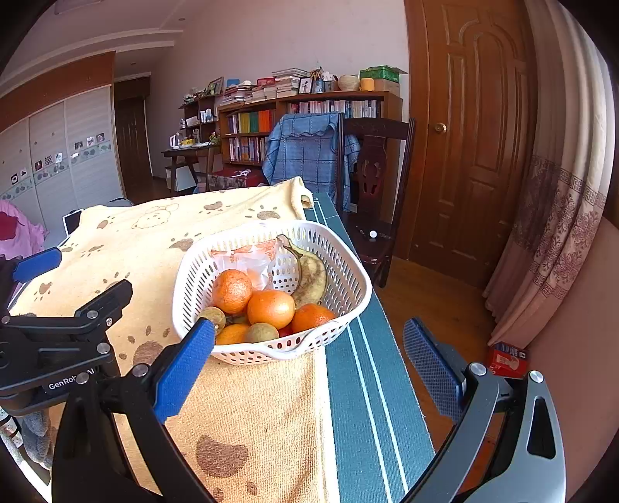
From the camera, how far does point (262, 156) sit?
186.0 centimetres

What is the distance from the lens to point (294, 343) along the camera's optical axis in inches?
6.36

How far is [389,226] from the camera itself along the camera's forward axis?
114.1cm

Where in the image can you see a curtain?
(560, 213)

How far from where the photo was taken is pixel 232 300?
19.6cm

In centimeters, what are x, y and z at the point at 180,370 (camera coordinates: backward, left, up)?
(-7.2, 4.7, -4.4)

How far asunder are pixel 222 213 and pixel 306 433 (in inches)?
16.75

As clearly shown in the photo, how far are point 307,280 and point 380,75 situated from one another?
1.317 meters

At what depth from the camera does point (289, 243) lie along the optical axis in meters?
0.275

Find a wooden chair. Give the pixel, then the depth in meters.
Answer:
(371, 185), 1.162 meters

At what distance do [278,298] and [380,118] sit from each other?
1.117m

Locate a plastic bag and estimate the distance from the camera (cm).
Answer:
[247,259], 24.8 cm

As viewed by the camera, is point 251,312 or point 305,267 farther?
point 305,267

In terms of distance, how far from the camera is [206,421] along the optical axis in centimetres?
14.8

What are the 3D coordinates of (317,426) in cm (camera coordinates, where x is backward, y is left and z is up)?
(-15.0, -0.8, -13.5)

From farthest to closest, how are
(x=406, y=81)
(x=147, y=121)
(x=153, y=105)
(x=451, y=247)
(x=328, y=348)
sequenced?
1. (x=147, y=121)
2. (x=153, y=105)
3. (x=451, y=247)
4. (x=406, y=81)
5. (x=328, y=348)

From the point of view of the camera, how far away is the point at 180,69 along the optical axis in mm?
2451

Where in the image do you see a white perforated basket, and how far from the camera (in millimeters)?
(348,271), 224 millimeters

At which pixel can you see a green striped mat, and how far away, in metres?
[368, 406], 0.171 metres

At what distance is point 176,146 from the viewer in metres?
2.220

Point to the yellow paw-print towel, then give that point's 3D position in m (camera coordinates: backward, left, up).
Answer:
[135,240], at (-0.381, 0.337, 0.027)

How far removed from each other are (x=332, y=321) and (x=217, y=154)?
2.384m

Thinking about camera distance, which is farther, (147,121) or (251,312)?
(147,121)
